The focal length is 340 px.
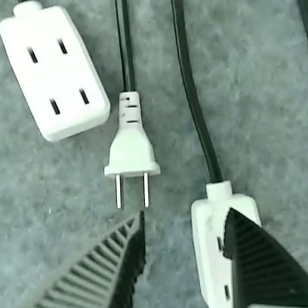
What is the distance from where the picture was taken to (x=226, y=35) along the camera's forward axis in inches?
6.58

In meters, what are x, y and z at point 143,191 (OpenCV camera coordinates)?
(-0.005, 0.018, 0.165)

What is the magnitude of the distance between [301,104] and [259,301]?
0.120 meters

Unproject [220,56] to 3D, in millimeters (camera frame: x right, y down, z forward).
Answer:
(33, -48, 167)

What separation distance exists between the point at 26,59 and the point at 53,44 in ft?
0.040

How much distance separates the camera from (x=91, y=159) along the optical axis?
164 mm

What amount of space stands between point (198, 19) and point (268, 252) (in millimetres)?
117

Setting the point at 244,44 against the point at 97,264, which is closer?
the point at 97,264

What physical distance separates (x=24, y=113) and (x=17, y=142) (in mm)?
14

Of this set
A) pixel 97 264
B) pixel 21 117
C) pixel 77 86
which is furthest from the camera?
pixel 21 117

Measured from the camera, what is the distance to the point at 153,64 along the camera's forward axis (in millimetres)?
165

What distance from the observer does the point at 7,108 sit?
162mm

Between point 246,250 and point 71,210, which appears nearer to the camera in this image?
point 246,250

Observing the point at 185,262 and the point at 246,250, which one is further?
the point at 185,262

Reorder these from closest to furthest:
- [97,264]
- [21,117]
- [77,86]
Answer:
[97,264]
[77,86]
[21,117]

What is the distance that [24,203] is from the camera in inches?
6.40

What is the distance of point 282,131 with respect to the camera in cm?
16.9

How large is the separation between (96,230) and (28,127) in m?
0.057

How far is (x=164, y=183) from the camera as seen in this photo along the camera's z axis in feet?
0.546

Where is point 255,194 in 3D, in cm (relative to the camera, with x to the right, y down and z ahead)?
(5.1, 2.0, 16.9)

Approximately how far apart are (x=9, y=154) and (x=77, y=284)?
0.093 metres

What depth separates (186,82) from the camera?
164mm

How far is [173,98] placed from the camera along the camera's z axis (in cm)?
16.6
